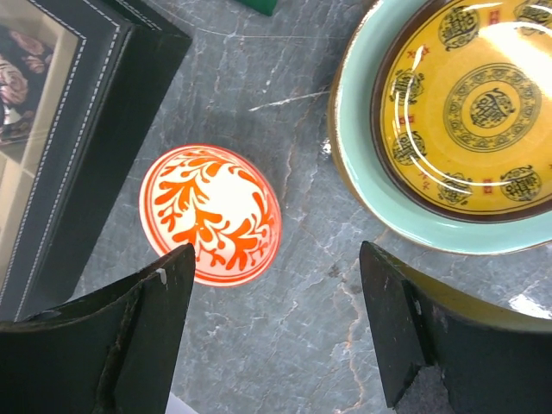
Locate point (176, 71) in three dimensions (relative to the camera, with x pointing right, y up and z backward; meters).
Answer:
(-0.087, 0.113, -0.278)

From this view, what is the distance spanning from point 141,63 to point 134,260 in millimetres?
216

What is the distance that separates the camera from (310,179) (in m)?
0.286

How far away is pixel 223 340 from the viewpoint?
0.373 meters

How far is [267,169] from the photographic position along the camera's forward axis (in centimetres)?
29.1

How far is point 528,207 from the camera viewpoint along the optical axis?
8.66 inches

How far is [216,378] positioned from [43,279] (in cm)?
21.6

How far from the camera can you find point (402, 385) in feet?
0.322

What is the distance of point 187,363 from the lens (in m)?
0.401

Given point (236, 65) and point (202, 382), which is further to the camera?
point (202, 382)

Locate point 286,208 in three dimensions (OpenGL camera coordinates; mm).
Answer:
(5, 0, -300)

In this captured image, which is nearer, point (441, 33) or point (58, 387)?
point (58, 387)

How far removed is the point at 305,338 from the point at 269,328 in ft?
0.127

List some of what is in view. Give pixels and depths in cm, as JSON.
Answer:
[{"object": "counter", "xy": [285, 346], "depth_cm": 35.6}, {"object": "bowl", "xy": [211, 215], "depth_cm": 30.1}]

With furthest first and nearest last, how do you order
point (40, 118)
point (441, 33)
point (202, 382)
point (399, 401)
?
point (202, 382)
point (40, 118)
point (441, 33)
point (399, 401)

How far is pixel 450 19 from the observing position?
0.198 metres

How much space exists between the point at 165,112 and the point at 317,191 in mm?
150

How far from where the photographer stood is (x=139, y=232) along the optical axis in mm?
349
